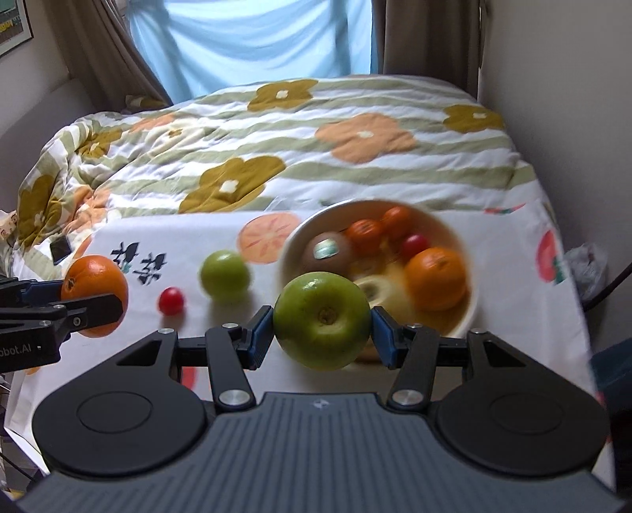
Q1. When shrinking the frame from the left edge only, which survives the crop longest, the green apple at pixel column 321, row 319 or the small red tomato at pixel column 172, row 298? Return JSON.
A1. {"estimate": "the green apple"}

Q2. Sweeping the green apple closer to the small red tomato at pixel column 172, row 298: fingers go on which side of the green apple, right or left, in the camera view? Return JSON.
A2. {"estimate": "right"}

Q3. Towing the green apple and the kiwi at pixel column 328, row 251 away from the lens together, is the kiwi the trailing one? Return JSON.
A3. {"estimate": "no"}

